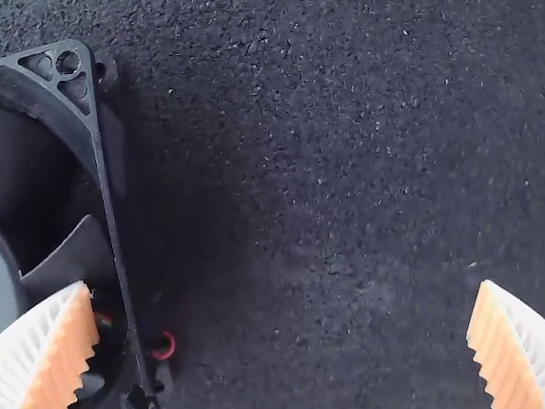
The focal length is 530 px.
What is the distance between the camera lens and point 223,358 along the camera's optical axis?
14.0 centimetres

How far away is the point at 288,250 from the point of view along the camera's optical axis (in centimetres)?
13.6

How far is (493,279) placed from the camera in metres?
0.146

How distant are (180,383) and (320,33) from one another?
103 millimetres

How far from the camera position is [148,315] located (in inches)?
5.32

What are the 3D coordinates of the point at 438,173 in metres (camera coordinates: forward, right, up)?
(0.137, 0.045, 0.009)

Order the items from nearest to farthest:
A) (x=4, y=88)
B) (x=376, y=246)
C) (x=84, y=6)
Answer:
1. (x=4, y=88)
2. (x=84, y=6)
3. (x=376, y=246)

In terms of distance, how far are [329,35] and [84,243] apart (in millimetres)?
78

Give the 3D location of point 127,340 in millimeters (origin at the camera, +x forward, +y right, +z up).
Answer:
(110, -32, -30)

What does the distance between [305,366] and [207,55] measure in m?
0.089

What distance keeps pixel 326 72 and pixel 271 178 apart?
3.0 cm

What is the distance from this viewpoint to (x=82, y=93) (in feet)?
0.308

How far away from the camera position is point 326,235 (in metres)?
0.137

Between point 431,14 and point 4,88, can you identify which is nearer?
point 4,88

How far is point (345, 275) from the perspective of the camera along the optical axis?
140mm

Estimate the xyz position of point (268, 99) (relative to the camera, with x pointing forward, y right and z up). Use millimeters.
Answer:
(128, -1, 26)

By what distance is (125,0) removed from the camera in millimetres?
118

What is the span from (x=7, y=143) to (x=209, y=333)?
0.075 m

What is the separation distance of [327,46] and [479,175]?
0.184 ft

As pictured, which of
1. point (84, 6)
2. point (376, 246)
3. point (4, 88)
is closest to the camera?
point (4, 88)

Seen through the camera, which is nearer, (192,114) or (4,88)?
(4,88)

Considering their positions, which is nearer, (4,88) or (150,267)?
(4,88)

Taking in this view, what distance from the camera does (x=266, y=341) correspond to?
0.141m
